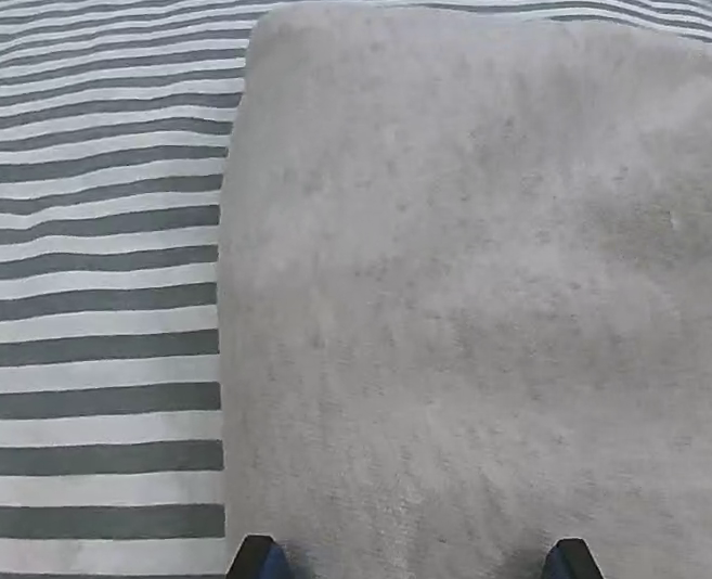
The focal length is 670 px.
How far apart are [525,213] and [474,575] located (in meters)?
0.087

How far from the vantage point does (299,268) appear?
156 millimetres

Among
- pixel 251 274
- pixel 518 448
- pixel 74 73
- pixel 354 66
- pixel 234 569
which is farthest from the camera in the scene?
pixel 74 73

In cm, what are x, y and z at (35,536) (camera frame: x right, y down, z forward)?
(-8.5, 6.1, 15.0)

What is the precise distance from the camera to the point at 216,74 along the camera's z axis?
26.9 cm

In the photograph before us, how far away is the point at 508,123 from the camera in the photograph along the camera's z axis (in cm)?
17.5

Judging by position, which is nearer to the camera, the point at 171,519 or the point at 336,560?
the point at 336,560

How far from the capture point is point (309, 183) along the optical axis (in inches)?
6.72

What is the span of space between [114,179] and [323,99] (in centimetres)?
8.8

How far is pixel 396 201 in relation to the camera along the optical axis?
0.539 feet

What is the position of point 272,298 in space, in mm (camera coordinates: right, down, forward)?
(-19, 2, 153)

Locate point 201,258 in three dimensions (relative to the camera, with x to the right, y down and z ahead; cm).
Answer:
(-4.9, -1.0, 20.7)

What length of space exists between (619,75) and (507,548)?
0.140m

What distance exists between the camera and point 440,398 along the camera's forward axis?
0.446 feet

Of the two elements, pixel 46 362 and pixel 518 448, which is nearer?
pixel 518 448

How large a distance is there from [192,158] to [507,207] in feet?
0.405

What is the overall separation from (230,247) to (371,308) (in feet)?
0.141

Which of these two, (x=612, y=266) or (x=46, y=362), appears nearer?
(x=612, y=266)

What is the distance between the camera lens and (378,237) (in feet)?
0.520

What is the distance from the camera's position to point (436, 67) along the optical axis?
18.7 centimetres

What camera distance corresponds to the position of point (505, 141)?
0.172 m

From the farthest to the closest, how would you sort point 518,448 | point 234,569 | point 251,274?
point 251,274 → point 518,448 → point 234,569
